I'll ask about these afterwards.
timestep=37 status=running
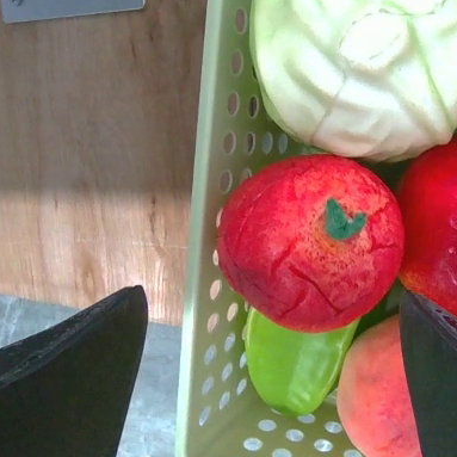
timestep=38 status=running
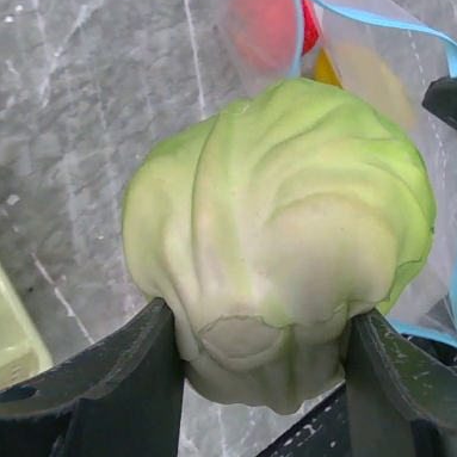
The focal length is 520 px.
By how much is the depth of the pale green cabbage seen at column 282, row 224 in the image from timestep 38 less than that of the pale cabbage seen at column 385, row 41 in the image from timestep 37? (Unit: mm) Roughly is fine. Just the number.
27
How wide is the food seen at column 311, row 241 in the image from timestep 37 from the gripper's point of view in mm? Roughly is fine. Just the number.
59
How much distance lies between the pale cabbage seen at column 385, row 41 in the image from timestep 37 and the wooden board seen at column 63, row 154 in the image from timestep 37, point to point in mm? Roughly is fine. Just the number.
231
